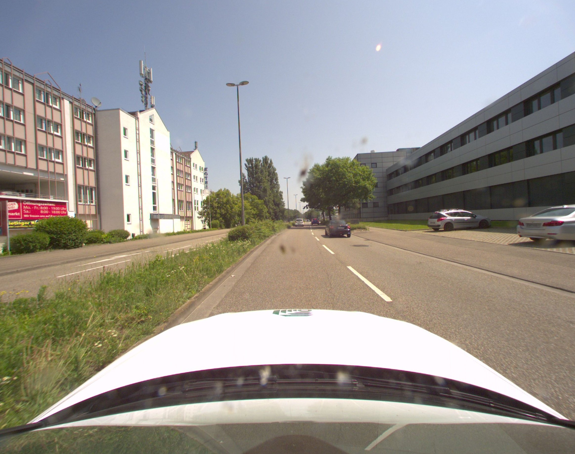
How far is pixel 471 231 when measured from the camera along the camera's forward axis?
54.2ft

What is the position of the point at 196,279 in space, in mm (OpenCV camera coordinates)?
(-2061, 1169, 5509)

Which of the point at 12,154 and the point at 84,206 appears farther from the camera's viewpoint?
the point at 84,206

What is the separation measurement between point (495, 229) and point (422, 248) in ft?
32.3

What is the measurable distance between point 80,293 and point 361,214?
53.9 meters

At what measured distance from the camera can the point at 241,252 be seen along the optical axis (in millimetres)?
9183

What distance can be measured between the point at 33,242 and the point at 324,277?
19220 millimetres

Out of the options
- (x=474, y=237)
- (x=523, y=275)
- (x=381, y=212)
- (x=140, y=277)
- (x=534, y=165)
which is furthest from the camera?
(x=381, y=212)

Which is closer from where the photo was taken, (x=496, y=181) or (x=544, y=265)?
(x=544, y=265)

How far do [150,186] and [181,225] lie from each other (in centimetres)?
1676

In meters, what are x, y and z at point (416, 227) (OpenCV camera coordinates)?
(11.91, 0.07, 22.09)

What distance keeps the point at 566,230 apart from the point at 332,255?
27.3 feet

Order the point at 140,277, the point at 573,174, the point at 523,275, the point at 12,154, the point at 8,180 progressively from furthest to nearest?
the point at 8,180, the point at 12,154, the point at 573,174, the point at 523,275, the point at 140,277

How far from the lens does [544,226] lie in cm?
903

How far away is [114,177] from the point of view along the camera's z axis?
30378 millimetres

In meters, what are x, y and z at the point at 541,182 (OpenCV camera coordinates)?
(19.71, -3.41, 18.33)

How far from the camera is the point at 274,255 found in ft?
33.5

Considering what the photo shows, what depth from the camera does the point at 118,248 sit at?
1746 centimetres

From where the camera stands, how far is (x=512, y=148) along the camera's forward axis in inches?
823

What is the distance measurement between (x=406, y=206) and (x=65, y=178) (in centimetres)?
4939

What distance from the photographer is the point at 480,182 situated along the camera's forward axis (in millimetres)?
24405

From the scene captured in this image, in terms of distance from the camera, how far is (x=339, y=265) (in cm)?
782

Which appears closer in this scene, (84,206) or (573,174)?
(573,174)
